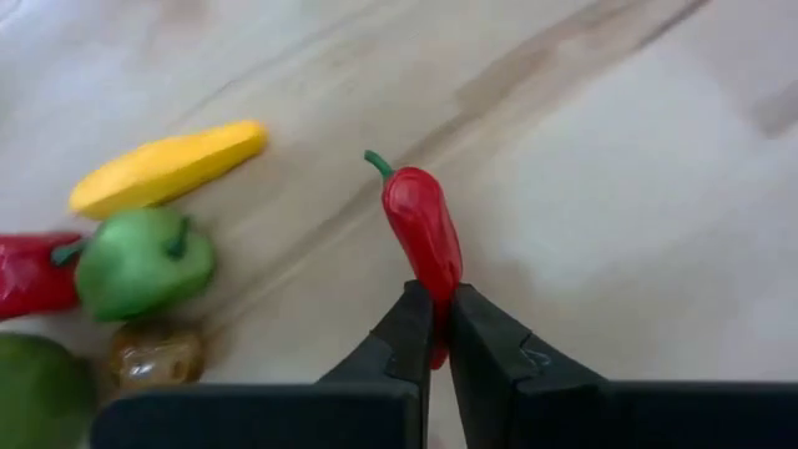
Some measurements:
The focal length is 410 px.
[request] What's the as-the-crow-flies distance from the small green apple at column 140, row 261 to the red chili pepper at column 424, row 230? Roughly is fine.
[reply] 3 inches
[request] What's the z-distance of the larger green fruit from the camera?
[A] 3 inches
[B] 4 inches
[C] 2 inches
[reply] B
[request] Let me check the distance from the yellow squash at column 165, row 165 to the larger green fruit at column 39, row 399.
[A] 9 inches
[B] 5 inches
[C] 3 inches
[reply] C
